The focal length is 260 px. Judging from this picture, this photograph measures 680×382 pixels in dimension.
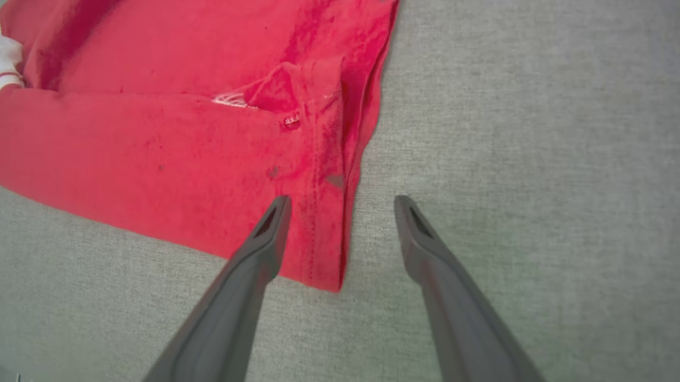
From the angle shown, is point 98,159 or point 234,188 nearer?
point 234,188

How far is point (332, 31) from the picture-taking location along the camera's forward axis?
0.144m

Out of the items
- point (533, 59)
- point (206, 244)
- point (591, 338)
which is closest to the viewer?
point (591, 338)

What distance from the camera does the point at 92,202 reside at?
16.6cm

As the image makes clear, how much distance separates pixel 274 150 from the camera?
14.1 cm

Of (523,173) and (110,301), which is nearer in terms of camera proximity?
(523,173)

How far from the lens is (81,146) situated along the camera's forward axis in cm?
17.5

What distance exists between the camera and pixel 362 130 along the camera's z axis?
0.130m

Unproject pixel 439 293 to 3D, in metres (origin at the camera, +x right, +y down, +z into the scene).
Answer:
(0.026, 0.027, 0.066)

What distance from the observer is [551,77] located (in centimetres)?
11.8

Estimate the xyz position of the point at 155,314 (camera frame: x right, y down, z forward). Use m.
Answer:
(-0.106, 0.074, 0.147)

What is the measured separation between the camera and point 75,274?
16.5 cm

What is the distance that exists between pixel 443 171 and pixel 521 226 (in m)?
0.040

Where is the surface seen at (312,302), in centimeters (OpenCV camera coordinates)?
(-1.3, 5.6, 12.6)

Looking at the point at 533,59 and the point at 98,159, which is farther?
the point at 98,159

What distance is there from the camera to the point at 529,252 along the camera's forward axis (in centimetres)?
10.9

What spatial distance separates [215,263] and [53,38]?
8.65 inches

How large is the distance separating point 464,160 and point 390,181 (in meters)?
0.035

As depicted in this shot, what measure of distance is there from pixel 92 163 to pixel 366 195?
0.620ft

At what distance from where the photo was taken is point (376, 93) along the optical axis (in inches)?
5.17

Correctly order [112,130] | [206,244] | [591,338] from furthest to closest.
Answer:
1. [112,130]
2. [206,244]
3. [591,338]

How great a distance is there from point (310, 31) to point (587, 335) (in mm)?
196
